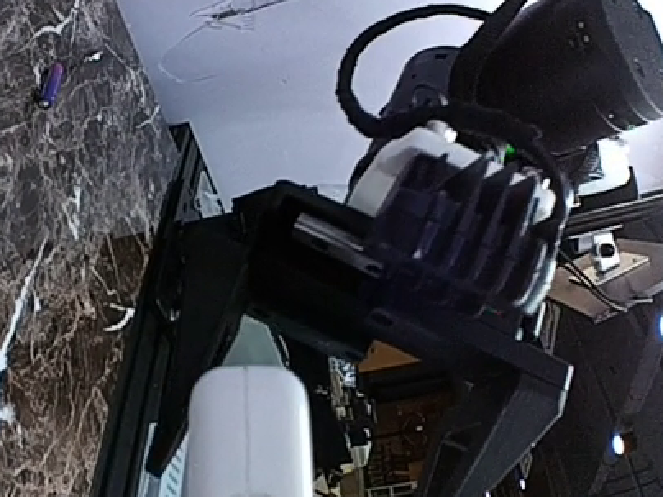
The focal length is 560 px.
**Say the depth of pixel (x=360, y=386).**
About 182.6in

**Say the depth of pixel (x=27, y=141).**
About 12.5in

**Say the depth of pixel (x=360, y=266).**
About 7.3in

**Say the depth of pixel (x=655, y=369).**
About 140.6in

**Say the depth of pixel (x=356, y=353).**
About 8.5in

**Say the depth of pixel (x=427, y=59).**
About 9.4in

